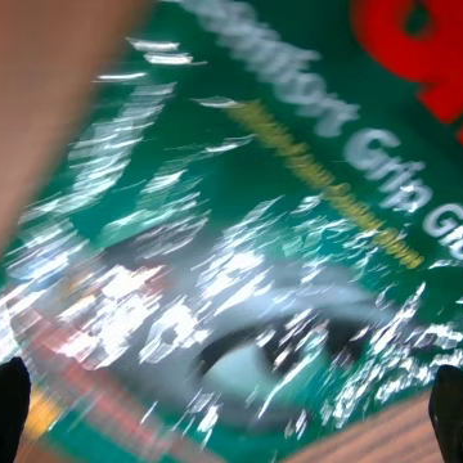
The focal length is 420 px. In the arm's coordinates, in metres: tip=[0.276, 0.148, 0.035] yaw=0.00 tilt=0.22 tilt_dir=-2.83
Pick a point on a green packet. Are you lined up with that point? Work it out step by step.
Green packet: at (335, 212)
Where the gripper would land: (262, 264)
Error right in the picture: about 0.020 m
Error up in the picture: about 0.021 m
Picture right, in the arm's axes = (cos(yaw), sin(yaw)) = (cos(0.00), sin(0.00)) = (1.000, 0.000)
Picture up, in the arm's axes = (-sin(yaw), cos(yaw)) = (0.000, 1.000)
Move = error right * picture right + error up * picture up = 0.020 * (1.000, 0.000) + 0.021 * (0.000, 1.000) = (0.020, 0.021) m
Target = tip + move = (0.276, 0.148) + (0.020, 0.021) = (0.296, 0.169) m
Length of the move = sqrt(0.020^2 + 0.021^2) = 0.029 m
Lined up (within 0.02 m)? 0.029 >= 0.02, so no
